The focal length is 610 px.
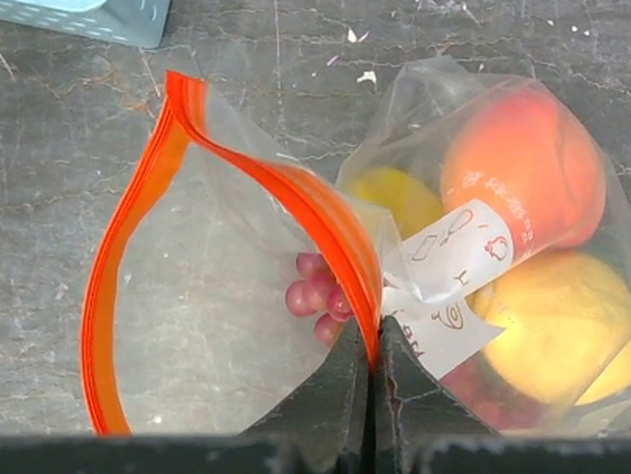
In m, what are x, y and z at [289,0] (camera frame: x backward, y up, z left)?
(-0.354, 0.135, 0.014)

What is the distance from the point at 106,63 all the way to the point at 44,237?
4.28 inches

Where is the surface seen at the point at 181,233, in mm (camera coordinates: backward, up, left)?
(-362, 2, 76)

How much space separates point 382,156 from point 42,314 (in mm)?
220

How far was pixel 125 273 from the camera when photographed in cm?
36.7

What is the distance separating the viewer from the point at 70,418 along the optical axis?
0.372 m

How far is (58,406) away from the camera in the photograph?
0.373m

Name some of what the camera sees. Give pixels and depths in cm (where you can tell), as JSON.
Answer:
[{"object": "yellow fruit", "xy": [560, 323], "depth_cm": 25.4}, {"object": "lemon", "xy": [396, 198]}, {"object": "clear zip-top bag", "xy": [217, 315]}]

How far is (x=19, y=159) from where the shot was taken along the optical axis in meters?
0.378

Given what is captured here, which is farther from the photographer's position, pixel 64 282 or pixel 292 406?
pixel 64 282

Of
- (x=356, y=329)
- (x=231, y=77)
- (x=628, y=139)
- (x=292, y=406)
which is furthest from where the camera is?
(x=231, y=77)

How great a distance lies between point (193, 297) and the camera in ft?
1.183

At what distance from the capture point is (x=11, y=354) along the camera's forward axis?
1.239 feet

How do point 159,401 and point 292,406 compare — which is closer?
point 292,406

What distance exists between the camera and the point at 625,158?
1.059 feet

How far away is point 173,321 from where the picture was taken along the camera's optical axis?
362 mm

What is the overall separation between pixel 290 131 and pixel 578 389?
20.6cm

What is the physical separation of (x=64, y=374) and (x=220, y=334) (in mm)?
97
